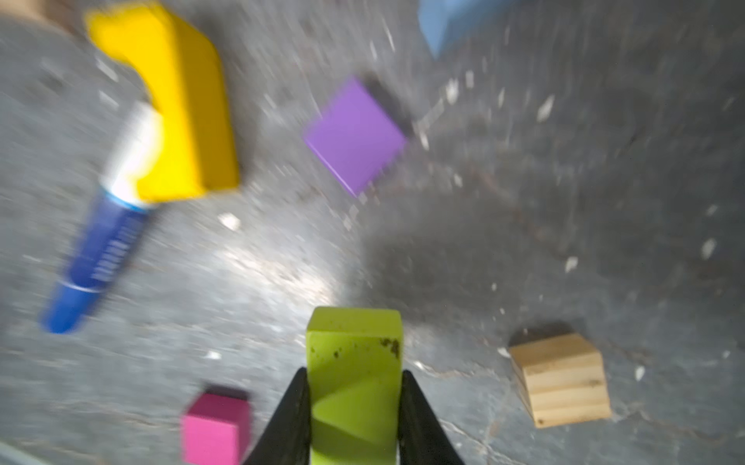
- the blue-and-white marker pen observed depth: 11.5 cm
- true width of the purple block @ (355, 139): 2.8 cm
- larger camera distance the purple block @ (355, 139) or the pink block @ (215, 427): the pink block
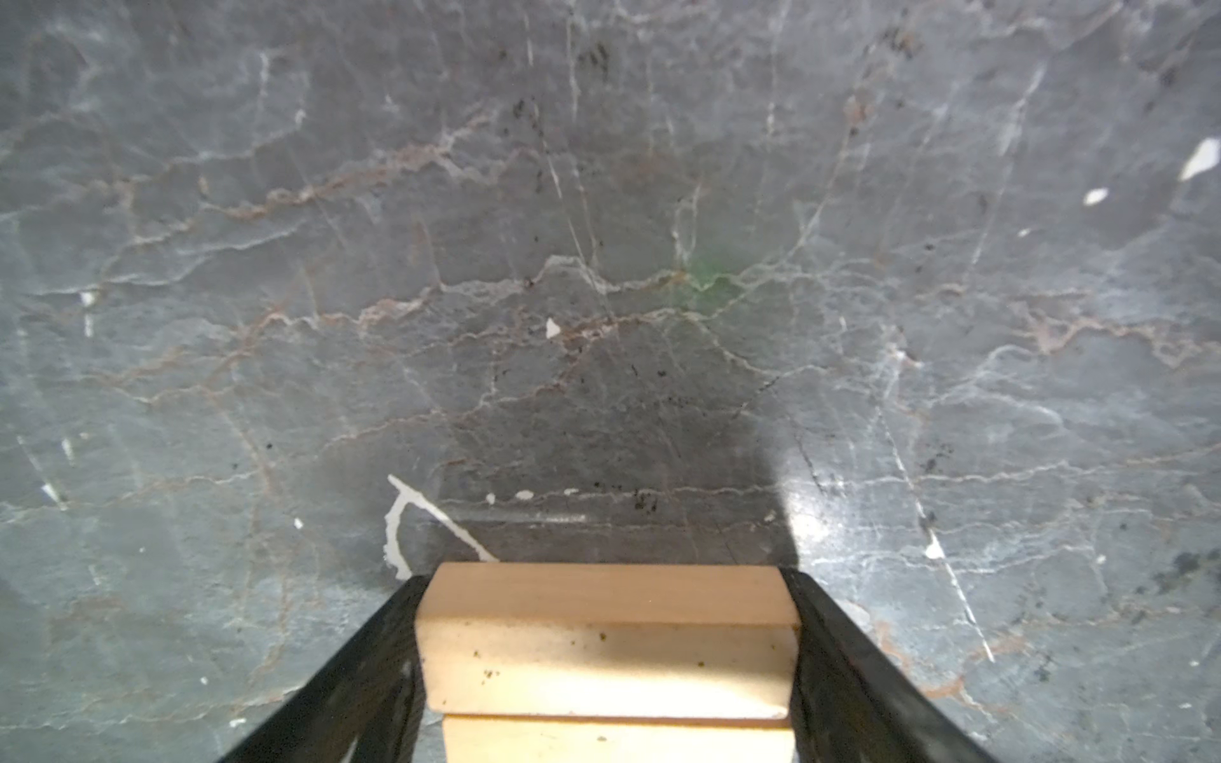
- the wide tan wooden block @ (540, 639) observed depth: 8.3 cm
